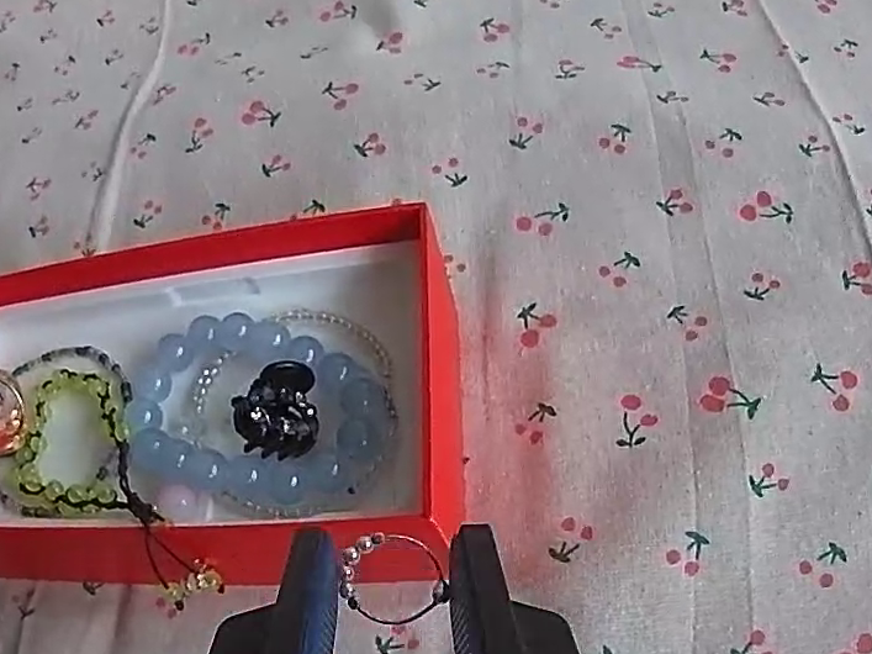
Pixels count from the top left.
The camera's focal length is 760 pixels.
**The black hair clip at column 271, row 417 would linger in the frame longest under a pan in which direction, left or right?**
Left

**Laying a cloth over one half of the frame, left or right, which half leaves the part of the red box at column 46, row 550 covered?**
Left

